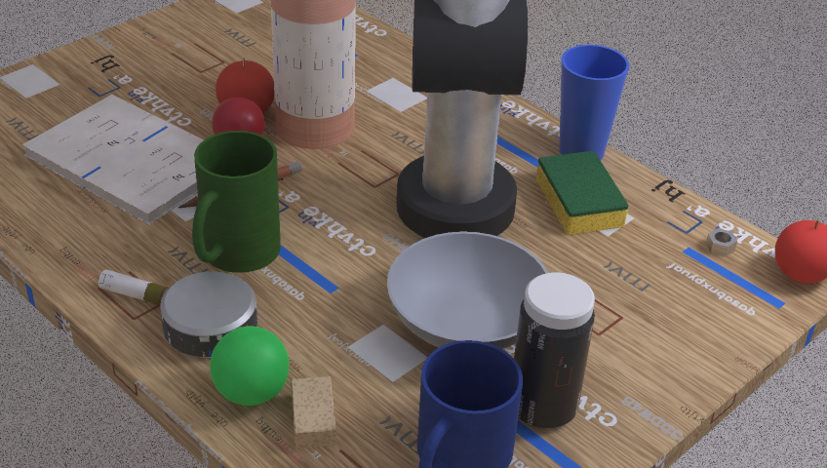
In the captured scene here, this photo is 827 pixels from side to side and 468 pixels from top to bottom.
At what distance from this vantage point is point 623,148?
2.52 metres

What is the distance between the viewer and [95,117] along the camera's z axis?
4.435ft

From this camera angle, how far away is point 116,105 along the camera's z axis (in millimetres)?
1371

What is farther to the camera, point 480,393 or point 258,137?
point 258,137

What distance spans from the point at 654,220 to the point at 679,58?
1.62m

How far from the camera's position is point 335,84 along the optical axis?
1302mm

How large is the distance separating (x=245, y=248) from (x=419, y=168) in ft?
0.69

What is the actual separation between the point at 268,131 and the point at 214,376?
1.372 feet

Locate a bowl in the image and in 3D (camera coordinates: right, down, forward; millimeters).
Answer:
[462,288], at (47, 52, 1170)

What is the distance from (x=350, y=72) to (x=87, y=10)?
1.74 meters

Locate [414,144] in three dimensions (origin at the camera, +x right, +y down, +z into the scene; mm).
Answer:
(2, -99, 1359)

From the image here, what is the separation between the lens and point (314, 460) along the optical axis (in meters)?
1.00

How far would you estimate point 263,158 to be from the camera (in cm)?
117.6

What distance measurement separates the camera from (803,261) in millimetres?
1168

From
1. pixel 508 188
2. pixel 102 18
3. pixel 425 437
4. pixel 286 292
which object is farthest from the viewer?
pixel 102 18

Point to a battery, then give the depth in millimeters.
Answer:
(132,287), 1137 millimeters

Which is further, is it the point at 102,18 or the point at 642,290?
the point at 102,18

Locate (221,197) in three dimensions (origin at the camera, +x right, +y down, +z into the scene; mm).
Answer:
(-176, -34, 1126)

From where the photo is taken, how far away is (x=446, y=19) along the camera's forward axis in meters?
1.10
